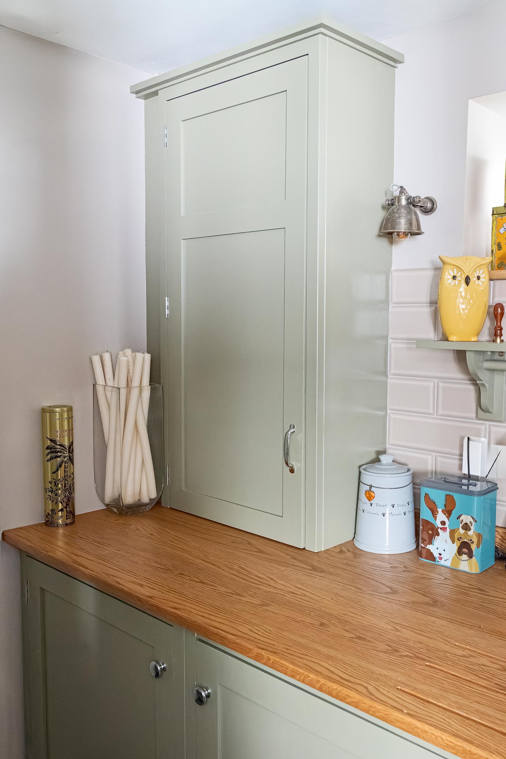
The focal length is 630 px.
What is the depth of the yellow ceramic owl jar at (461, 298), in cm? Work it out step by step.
Endpoints: (464, 256), (461, 341)
True size ≈ 19.7 cm
Size in pixels = √((464 − 461)² + (341 − 256)²) = 85 px
Depth = focal length × true size / size in pixels = 630 × 19.7 / 85 = 146.0 cm
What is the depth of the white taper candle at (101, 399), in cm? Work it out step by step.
Endpoints: (92, 355), (107, 444)
True size ≈ 25.9 cm
Size in pixels = √((107 − 92)² + (444 − 355)²) = 90 px
Depth = focal length × true size / size in pixels = 630 × 25.9 / 90 = 181.3 cm
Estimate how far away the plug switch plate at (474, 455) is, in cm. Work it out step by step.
Endpoints: (473, 436), (471, 477)
True size ≈ 9.9 cm
Size in pixels = √((473 − 471)² + (477 − 436)²) = 41 px
Depth = focal length × true size / size in pixels = 630 × 9.9 / 41 = 152.1 cm
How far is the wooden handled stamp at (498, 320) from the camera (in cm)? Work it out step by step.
Endpoints: (499, 303), (498, 343)
True size ≈ 9.3 cm
Size in pixels = √((499 − 498)² + (343 − 303)²) = 40 px
Depth = focal length × true size / size in pixels = 630 × 9.3 / 40 = 146.5 cm
